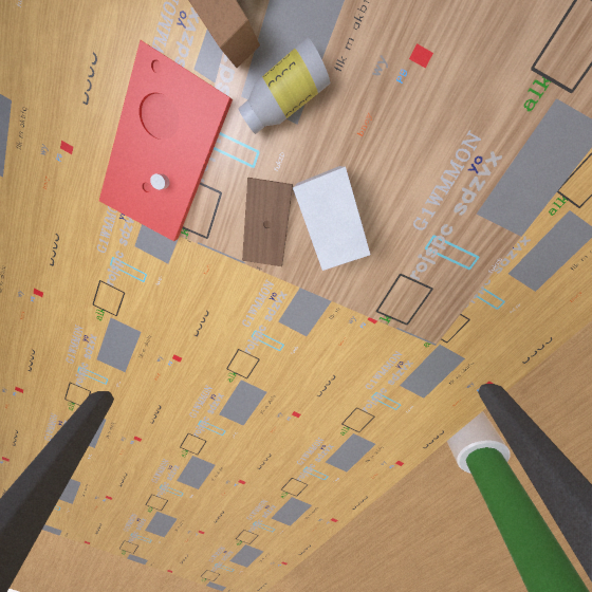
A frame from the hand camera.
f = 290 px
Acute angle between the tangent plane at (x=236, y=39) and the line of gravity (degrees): 1
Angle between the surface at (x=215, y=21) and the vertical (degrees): 90
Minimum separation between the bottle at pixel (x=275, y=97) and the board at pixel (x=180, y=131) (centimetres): 1.7
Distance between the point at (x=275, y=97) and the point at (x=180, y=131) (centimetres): 12.3
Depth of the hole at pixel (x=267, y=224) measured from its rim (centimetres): 0.5
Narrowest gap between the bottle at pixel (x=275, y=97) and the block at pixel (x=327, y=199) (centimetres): 6.5
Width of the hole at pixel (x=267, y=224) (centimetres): 1.1
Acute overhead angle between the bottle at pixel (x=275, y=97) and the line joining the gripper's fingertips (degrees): 33
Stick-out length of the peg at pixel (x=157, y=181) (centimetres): 1.2
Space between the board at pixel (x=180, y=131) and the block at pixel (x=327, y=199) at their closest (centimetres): 10.8
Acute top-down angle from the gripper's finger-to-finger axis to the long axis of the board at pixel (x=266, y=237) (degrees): 81
